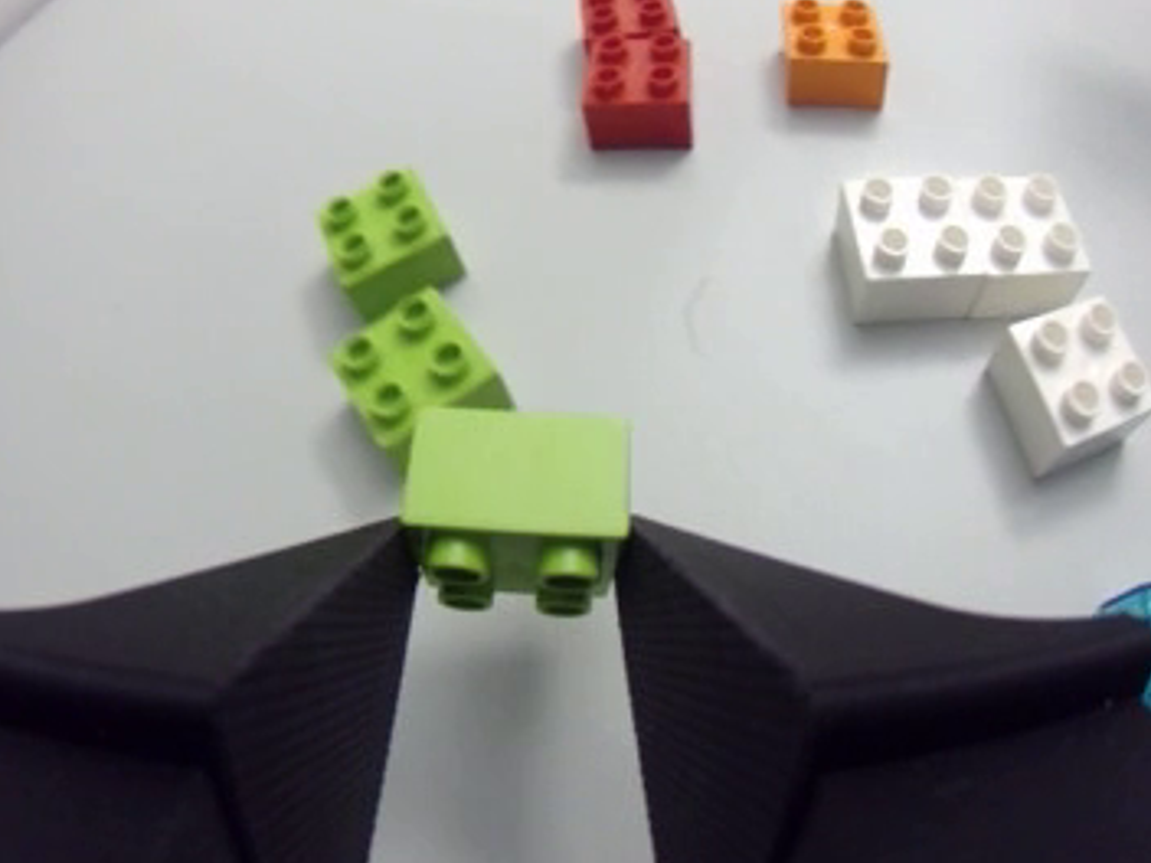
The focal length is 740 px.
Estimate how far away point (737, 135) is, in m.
0.21
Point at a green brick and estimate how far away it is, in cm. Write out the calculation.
Pixel: (518, 478)
Opposite edges: (404, 505), (629, 519)
Apparent size = √((629 − 404)² + (519 − 505)²) = 225 px
Actual size ≈ 3.1 cm
Distance = focal length × actual size ÷ apparent size = 740 × 3.1 ÷ 225 = 10.2 cm
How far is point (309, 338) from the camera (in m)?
0.21
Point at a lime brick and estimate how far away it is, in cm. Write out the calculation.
Pixel: (387, 233)
Opposite edges: (335, 269), (440, 216)
Apparent size = √((440 − 335)² + (269 − 216)²) = 118 px
Actual size ≈ 3.1 cm
Distance = focal length × actual size ÷ apparent size = 740 × 3.1 ÷ 118 = 19.4 cm
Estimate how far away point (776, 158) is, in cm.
20.3
